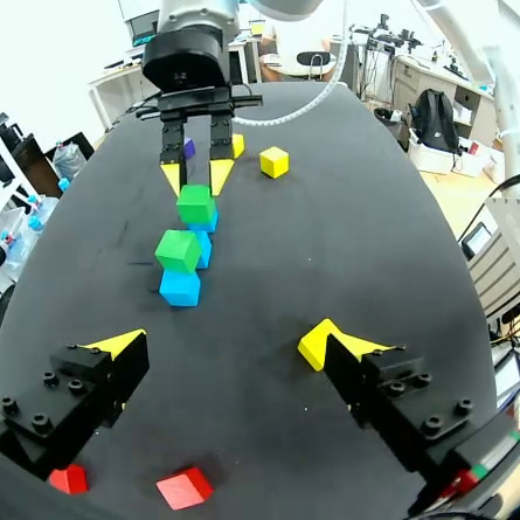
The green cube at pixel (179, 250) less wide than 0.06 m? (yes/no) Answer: Yes.
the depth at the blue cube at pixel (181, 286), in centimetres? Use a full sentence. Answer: Seen from the camera, the blue cube at pixel (181, 286) lies at a depth of 22.3 cm.
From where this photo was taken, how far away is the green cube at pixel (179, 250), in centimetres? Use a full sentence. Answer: In camera coordinates, the green cube at pixel (179, 250) has a depth of 21.3 cm.
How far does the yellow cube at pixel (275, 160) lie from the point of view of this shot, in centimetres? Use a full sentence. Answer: The yellow cube at pixel (275, 160) is at a depth of 32.1 cm.
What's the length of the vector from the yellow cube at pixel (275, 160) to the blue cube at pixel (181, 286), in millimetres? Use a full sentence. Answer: The yellow cube at pixel (275, 160) and the blue cube at pixel (181, 286) sit about 210 mm from each other.
